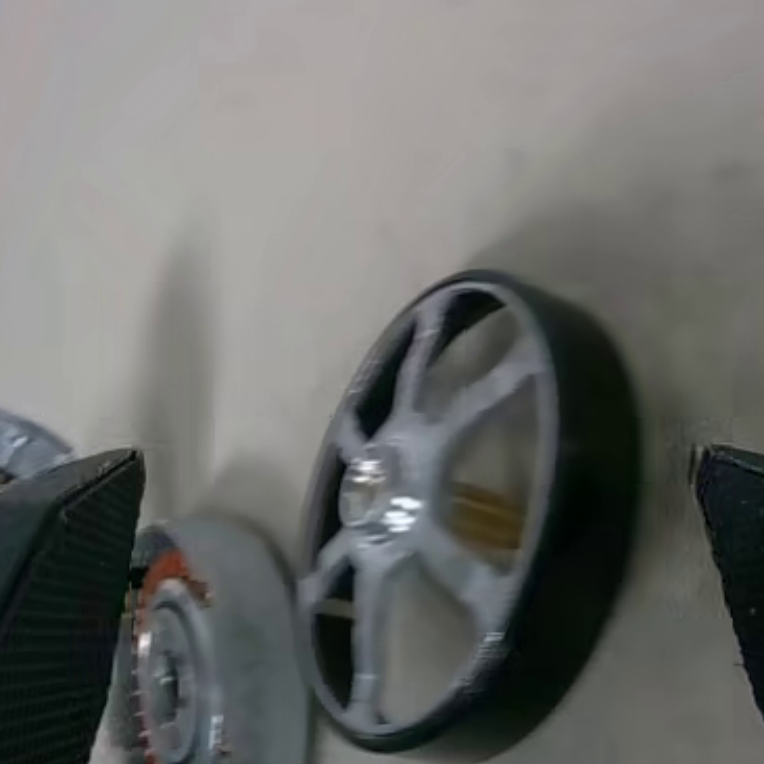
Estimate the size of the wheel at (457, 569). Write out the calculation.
Real size ≈ 6.9 cm
Opposite edges: (415, 749), (525, 284)
Size in pixels = sqrt((525 - 415)^2 + (749 - 284)^2) = 478 px
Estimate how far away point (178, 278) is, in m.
0.304
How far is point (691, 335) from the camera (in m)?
0.117
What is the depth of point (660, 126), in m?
0.125
